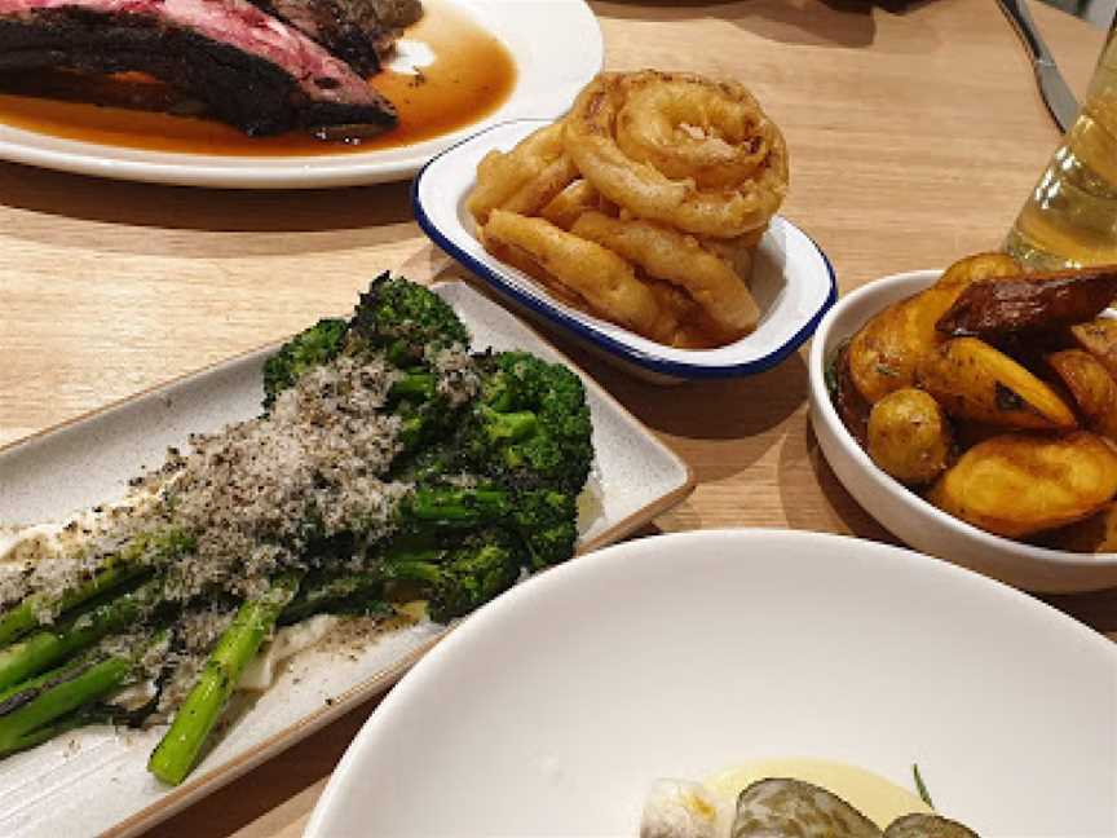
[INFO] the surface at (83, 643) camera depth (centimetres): 50.7
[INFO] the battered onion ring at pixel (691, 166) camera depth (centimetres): 62.9
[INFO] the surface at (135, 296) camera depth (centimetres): 65.3
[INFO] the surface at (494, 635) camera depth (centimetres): 47.4
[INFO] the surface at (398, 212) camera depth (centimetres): 73.5
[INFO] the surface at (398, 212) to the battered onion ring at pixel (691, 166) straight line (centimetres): 15.8
